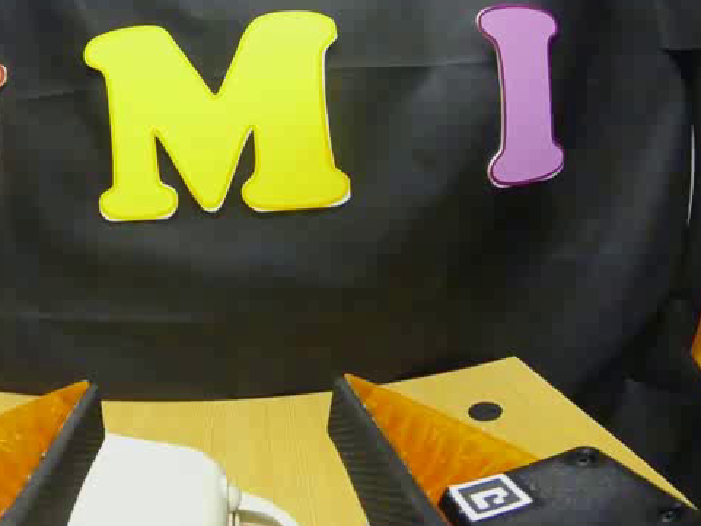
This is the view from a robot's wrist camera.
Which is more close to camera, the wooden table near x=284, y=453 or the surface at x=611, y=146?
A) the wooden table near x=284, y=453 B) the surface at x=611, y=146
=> A
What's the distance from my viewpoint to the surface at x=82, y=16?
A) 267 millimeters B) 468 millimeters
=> B
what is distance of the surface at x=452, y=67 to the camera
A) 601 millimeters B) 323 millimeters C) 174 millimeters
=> A
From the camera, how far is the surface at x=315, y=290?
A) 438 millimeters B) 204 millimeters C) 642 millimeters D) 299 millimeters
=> C
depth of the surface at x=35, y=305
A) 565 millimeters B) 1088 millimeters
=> A
